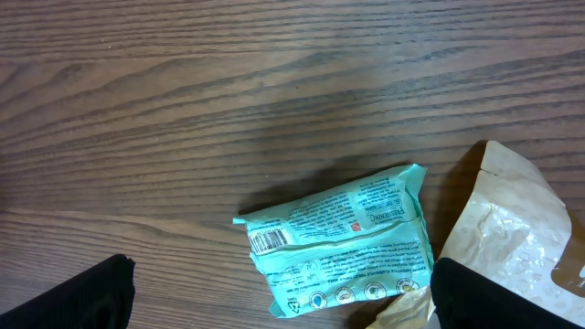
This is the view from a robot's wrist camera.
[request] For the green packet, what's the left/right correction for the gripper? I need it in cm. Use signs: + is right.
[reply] 3.2
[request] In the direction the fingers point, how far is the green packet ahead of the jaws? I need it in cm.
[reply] 7.2
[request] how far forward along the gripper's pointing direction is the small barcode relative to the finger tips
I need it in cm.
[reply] 8.5
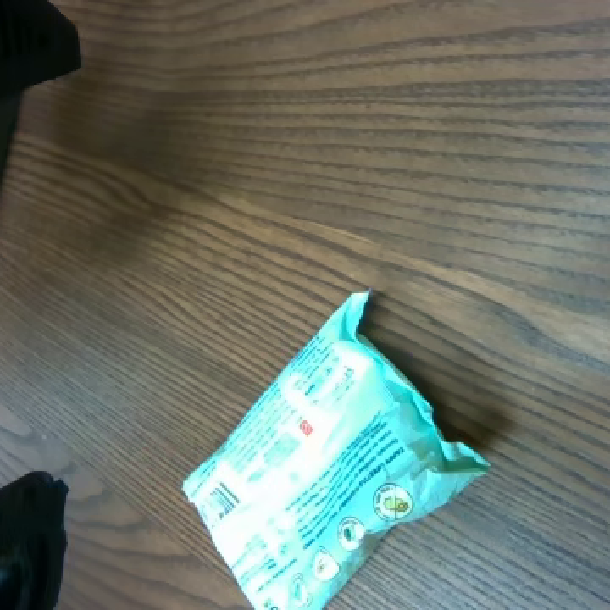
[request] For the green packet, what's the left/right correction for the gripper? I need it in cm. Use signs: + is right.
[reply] -0.7
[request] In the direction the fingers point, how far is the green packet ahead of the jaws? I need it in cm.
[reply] 6.9
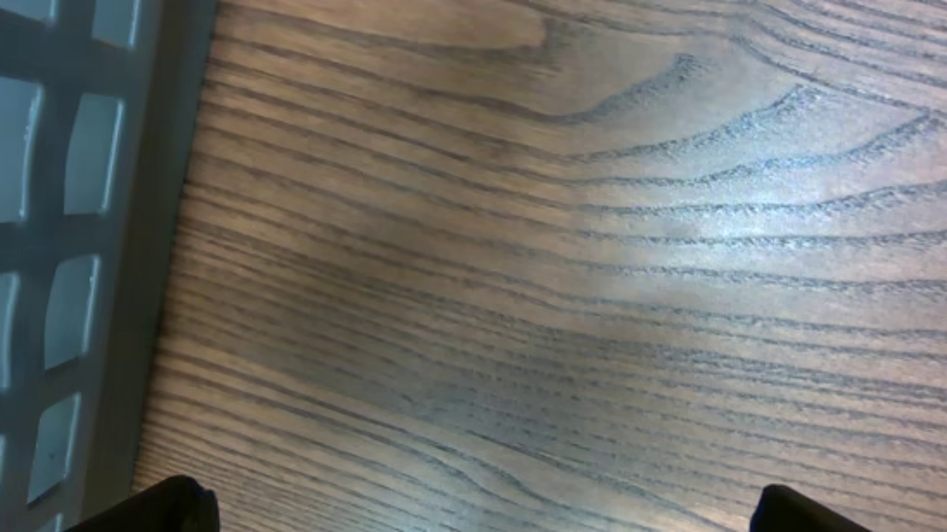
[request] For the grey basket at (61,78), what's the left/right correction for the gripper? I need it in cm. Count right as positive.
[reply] -7.7
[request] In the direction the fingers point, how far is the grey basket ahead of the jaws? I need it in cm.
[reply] 4.2
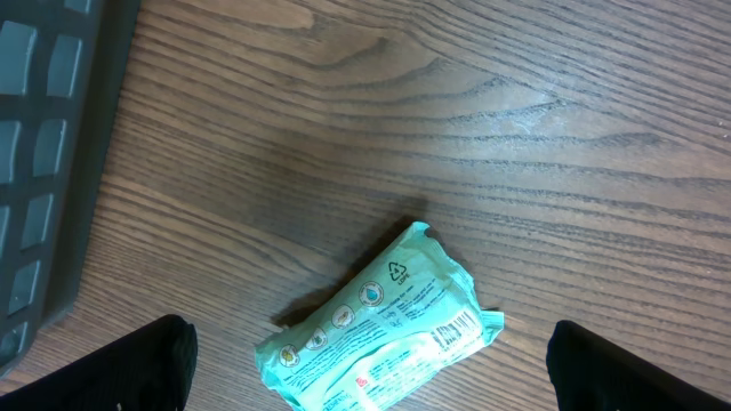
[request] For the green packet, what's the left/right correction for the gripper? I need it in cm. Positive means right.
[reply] 1.9
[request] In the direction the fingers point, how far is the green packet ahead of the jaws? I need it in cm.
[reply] 7.6
